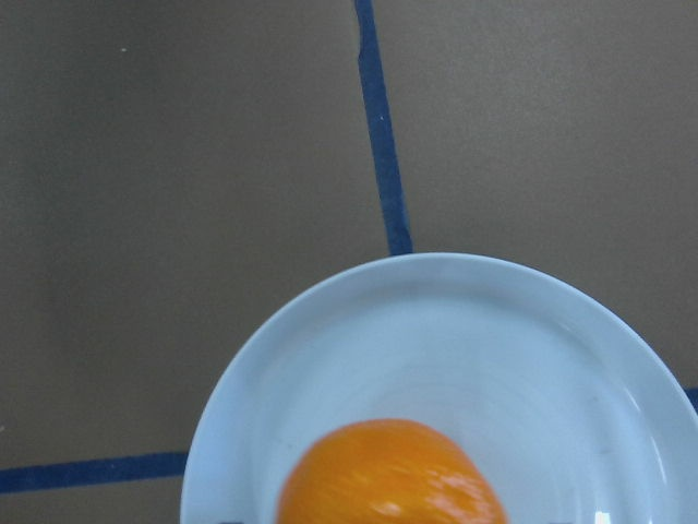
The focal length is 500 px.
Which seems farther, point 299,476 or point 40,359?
point 40,359

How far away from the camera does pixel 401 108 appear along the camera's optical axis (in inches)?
8.50

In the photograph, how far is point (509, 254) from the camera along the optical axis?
0.665ft

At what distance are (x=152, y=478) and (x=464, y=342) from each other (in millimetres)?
137

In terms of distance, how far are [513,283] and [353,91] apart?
4.16 inches

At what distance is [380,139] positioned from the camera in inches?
8.45

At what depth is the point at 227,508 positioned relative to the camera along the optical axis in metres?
0.185

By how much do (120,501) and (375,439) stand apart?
11.1cm

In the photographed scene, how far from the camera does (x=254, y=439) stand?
18.9 cm

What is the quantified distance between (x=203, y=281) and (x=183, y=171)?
49mm

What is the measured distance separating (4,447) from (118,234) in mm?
101

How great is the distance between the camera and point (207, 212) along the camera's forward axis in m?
0.217

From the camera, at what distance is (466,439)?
0.622ft

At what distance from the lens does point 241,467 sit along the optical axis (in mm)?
188

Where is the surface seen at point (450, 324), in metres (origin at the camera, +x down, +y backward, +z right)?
(0.025, -0.194, 0.039)

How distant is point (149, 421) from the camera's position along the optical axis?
207mm

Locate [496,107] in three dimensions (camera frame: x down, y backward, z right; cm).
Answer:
(-6.4, -21.2, 6.2)

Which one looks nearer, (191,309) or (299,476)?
(299,476)

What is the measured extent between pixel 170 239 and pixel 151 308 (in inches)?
1.19

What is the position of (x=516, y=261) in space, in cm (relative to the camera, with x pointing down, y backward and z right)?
(0.0, -20.2, 6.6)
